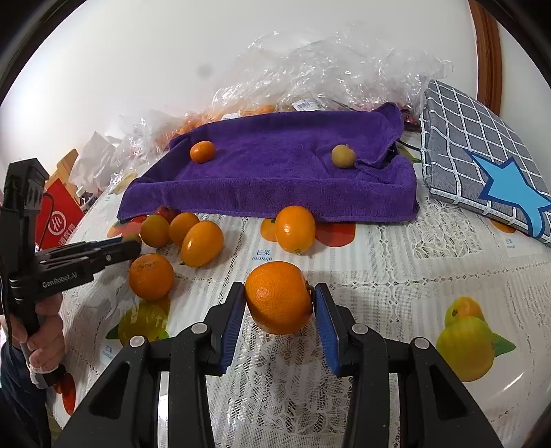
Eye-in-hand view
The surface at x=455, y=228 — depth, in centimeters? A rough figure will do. That's 14 cm.
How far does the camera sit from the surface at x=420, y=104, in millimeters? It's about 234 mm away.
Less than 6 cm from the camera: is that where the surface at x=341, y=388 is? No
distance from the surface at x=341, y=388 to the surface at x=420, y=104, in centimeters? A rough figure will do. Roughly 38 cm in a straight line.
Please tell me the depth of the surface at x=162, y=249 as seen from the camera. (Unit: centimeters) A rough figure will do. Looks like 20 cm.
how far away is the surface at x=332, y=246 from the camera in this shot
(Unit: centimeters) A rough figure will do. Its depth is about 16 cm.
